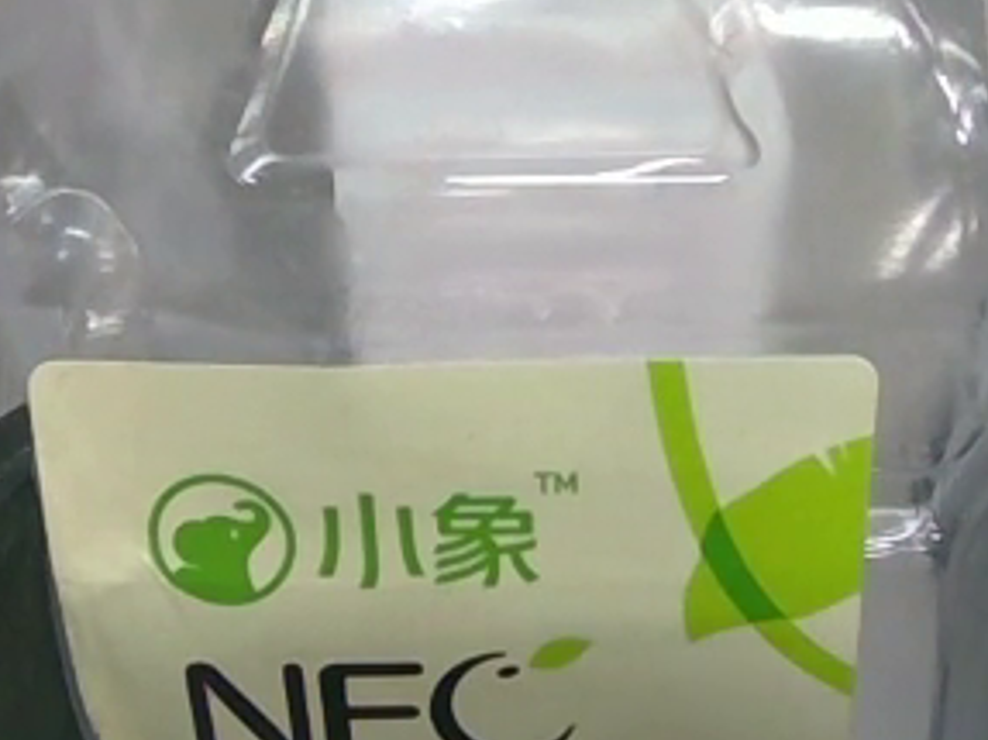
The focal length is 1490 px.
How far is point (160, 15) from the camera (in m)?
0.088
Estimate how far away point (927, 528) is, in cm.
9.8
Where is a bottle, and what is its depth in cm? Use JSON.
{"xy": [480, 36], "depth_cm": 8.6}
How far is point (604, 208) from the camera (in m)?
0.086
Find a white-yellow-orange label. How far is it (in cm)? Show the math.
Position in the image: (463, 593)
Endpoints: (84, 695), (848, 695)
Apparent span = 848 - 84 = 764 px
Real span ≈ 5.0 cm
Distance = focal length * real span / apparent span = 1490 * 5.0 / 764 = 9.8 cm
